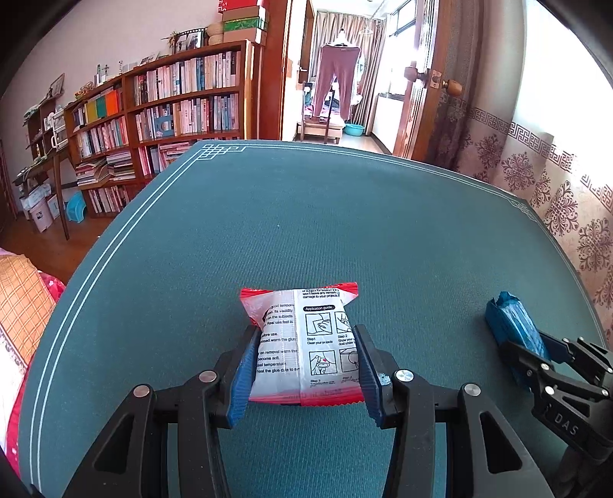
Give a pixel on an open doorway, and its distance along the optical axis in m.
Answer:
[337, 77], 1.847 m

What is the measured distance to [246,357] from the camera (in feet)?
0.296

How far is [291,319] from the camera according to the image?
0.105 metres

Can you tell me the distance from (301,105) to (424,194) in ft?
9.633

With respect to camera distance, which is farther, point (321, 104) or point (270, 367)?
point (321, 104)

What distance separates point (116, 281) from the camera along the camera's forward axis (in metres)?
0.154

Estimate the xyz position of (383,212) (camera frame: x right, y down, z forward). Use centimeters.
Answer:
(8.4, -6.3, 24.7)

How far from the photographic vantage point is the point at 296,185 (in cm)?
26.7

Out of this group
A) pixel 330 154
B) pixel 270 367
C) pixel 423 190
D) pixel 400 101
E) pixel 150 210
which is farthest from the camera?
pixel 400 101

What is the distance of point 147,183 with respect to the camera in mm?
1237

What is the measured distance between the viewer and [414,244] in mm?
215

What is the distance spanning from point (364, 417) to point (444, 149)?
3.254 feet

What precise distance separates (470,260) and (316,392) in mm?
215

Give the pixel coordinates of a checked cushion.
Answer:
(19, 299)

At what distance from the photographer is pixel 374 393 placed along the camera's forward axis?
0.237 feet

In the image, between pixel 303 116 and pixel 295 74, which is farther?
pixel 303 116

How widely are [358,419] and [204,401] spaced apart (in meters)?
0.087

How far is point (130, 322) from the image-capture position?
0.133m

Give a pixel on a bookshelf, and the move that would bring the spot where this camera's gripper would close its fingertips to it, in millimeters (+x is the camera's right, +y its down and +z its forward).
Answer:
(172,115), offset (-765, -909, 833)

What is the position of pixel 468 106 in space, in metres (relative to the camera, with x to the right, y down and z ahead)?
(0.602, -0.613, 0.569)
